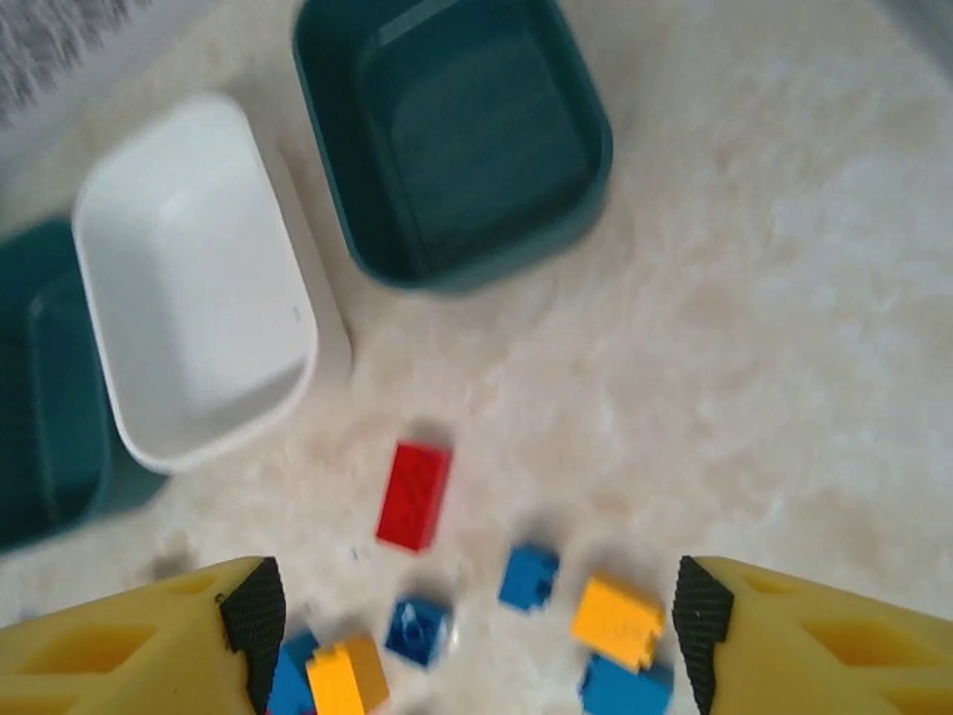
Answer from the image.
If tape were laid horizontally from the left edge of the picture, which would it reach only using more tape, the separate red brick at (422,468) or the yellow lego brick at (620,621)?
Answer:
the yellow lego brick
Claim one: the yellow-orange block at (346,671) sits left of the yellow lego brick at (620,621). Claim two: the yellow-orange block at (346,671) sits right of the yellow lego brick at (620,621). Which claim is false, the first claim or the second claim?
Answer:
the second claim
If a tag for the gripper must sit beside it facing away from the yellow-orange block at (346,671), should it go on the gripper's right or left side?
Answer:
right
